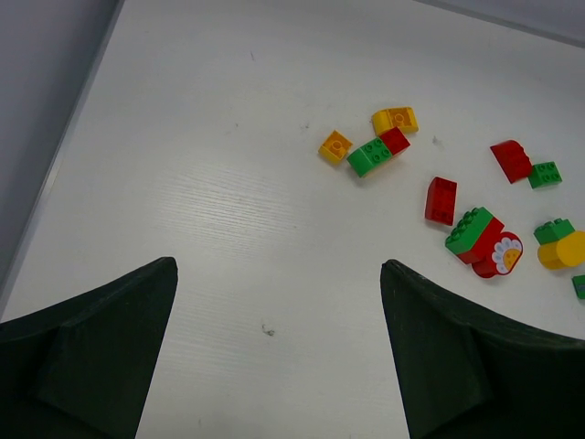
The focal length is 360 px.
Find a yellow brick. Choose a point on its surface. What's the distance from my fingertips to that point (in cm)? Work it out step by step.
Where the fingertips would meet: pixel (275, 265), depth ≈ 14.9 cm
Yellow brick: pixel (400, 116), depth ≈ 49.2 cm
Ahead = object depth - fingertip depth = 49.2 - 14.9 = 34.3 cm
Right of the fingertips ≈ 16.0 cm
Down from the fingertips ≈ -16.7 cm
Distance = √(ahead² + right² + down²) = √(34.3² + 16.0² + (-16.7)²) = 41.4 cm
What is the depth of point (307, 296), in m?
0.427
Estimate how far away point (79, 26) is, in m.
0.468
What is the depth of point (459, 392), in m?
0.080
